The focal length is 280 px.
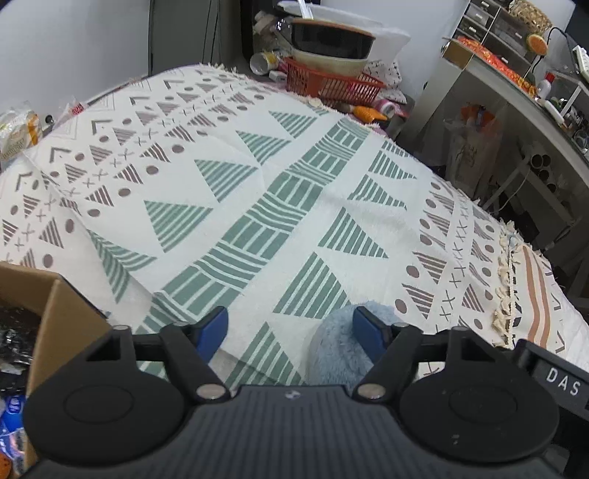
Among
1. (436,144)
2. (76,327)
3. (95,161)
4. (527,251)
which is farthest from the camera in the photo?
(436,144)

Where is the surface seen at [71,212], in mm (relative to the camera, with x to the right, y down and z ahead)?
(-235, -36, 221)

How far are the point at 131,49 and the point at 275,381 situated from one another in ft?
5.298

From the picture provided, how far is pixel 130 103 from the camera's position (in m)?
0.358

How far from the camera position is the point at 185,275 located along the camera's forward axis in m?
0.221

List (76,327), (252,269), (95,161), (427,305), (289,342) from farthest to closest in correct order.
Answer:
(95,161), (427,305), (252,269), (289,342), (76,327)

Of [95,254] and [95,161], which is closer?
[95,254]

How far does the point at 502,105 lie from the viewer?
49.2cm

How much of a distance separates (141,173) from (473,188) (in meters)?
0.797

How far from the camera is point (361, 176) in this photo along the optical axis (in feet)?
1.151

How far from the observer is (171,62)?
1093 millimetres

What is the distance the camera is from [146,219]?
0.843 ft

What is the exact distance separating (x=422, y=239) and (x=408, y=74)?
0.687 meters

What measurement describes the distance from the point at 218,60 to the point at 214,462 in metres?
0.723

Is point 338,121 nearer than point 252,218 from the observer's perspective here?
No

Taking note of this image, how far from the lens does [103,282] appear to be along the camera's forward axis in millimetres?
203

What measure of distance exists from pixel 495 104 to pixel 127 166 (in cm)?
84.2

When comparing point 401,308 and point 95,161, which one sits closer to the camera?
point 401,308

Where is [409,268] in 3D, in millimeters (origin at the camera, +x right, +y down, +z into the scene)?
(129, 25, 280)

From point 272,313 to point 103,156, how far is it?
12.28 inches

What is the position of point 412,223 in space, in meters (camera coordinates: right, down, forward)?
(0.149, -0.028, 0.313)

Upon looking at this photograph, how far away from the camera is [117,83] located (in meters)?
1.055

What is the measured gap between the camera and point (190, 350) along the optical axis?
0.258ft
